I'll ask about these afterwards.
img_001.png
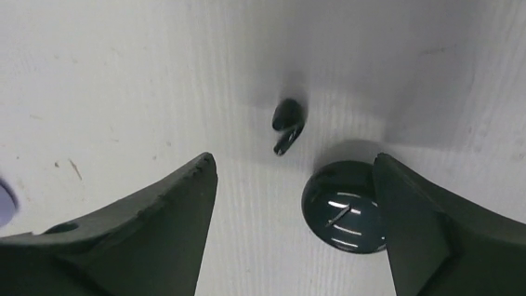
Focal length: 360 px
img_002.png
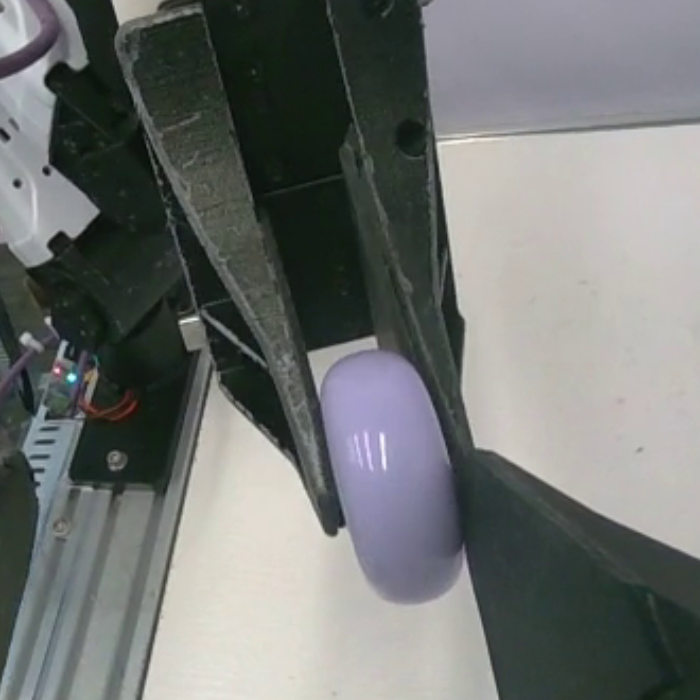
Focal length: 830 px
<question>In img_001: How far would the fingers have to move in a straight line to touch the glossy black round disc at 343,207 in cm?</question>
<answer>3.1 cm</answer>
